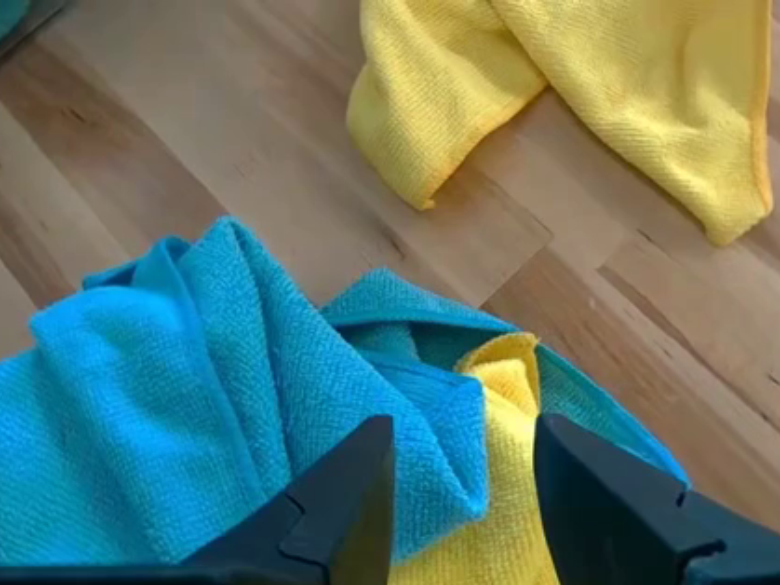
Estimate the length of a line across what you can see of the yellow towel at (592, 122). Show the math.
True size ≈ 16.4 cm
Edge pixels: (349, 122), (764, 122)
Apparent size = 764 - 349 = 415 px
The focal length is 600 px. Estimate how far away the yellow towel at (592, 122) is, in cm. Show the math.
Depth = focal length * true size / apparent size = 600 * 16.4 / 415 = 23.7 cm
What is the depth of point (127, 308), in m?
0.181
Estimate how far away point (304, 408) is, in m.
0.171
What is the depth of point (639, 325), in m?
0.226
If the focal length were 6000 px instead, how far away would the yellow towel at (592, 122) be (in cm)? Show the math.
Depth = focal length * true size / apparent size = 6000 * 16.4 / 415 = 237.1 cm
